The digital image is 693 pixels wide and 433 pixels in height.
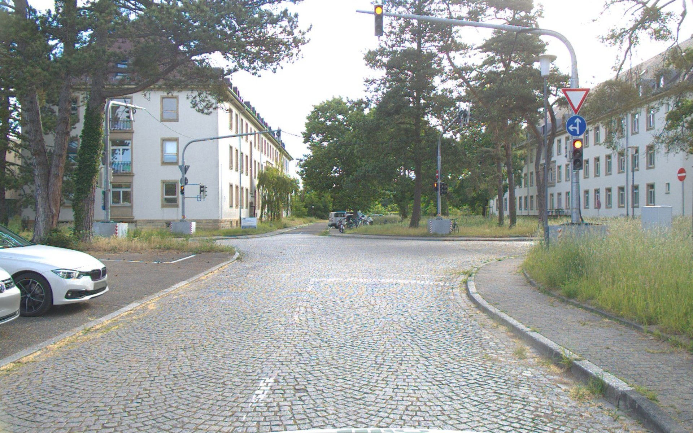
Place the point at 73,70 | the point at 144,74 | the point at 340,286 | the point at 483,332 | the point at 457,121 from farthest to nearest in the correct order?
the point at 457,121 → the point at 144,74 → the point at 73,70 → the point at 340,286 → the point at 483,332

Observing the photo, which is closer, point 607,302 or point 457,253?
point 607,302

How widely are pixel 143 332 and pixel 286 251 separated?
16239mm

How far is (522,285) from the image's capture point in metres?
12.2

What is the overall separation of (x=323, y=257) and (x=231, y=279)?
6527 millimetres

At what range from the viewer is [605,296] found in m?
8.69

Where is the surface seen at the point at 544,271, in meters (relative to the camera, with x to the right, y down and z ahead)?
(3.85, 1.12, 11.67)

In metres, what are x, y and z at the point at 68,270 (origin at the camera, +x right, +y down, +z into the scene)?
(-4.43, 0.86, 9.12)

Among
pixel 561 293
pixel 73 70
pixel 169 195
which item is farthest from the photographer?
pixel 169 195

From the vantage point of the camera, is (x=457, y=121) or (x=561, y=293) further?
(x=457, y=121)

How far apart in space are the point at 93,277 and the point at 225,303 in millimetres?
2193

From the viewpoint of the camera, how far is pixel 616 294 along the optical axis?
841cm

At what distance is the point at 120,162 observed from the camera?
5279cm

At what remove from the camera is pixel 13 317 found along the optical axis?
7.38 m

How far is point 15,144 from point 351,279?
126ft

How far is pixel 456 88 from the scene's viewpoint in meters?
40.4

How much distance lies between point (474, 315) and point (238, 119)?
2071 inches

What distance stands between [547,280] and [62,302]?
28.3 ft

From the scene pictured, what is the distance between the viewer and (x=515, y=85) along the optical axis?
34.6 metres

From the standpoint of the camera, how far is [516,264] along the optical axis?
17372mm

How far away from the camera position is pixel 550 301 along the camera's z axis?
9823mm

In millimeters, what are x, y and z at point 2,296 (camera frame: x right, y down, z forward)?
(-4357, 995, 7263)
